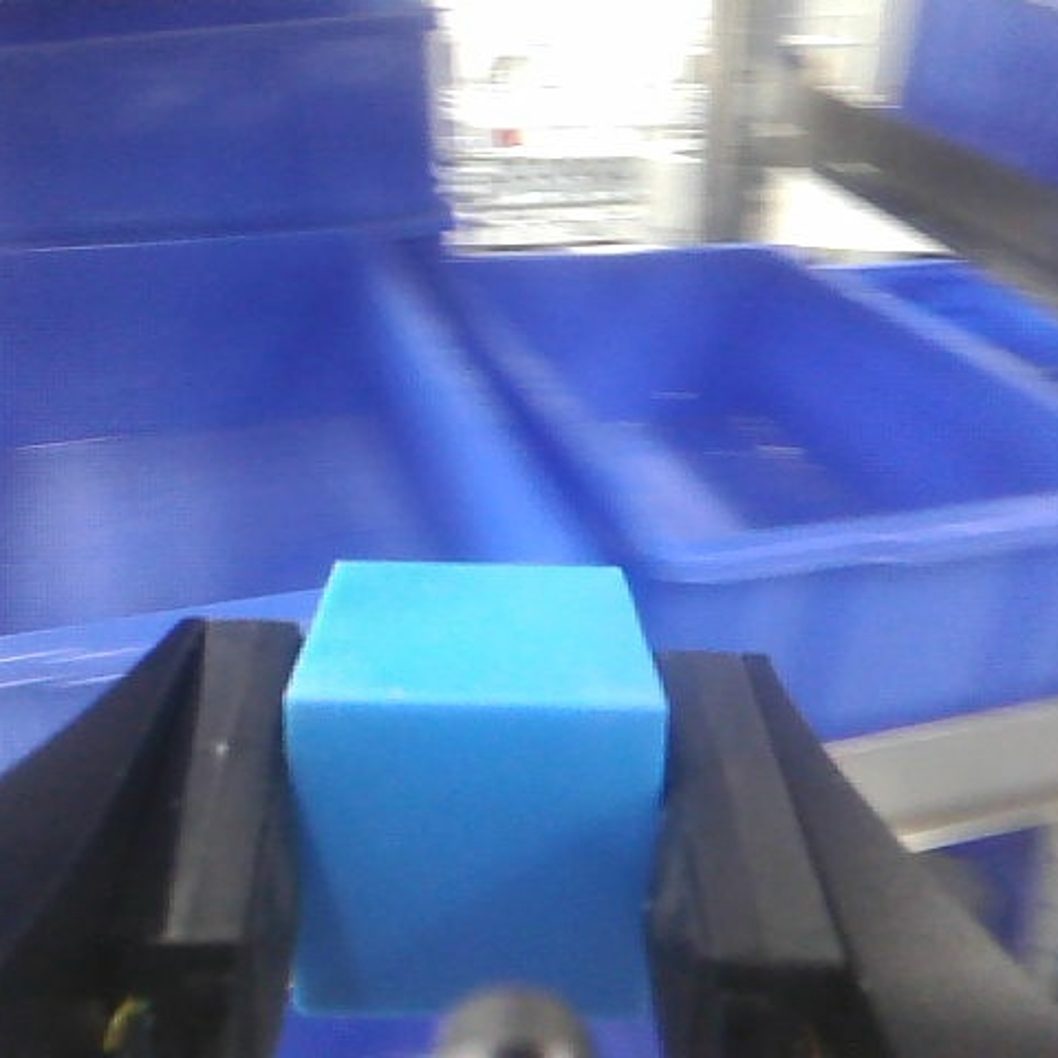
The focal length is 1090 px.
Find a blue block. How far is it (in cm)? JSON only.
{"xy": [477, 706], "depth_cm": 9.9}
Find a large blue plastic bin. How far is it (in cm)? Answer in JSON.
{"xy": [834, 490], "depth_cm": 84.7}
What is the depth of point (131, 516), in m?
0.814
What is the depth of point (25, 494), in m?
0.811
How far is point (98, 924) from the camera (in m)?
0.076
